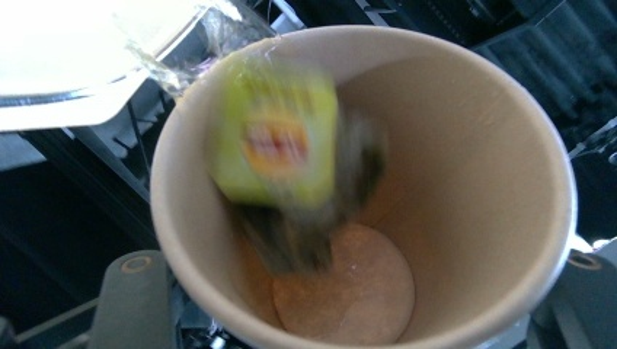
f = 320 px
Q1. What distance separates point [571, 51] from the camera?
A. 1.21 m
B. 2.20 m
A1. B.

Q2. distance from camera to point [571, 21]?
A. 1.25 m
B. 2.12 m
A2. B.

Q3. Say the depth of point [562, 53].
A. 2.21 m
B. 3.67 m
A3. A.

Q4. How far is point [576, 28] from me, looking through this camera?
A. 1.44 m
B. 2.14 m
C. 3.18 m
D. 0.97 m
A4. B.

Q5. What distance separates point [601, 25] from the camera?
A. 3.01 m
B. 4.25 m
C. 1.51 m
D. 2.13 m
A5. D.

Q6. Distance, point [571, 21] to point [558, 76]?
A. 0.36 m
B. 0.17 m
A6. A.

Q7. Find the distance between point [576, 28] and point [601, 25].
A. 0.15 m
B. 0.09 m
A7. A.

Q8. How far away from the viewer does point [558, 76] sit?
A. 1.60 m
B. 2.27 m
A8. B.

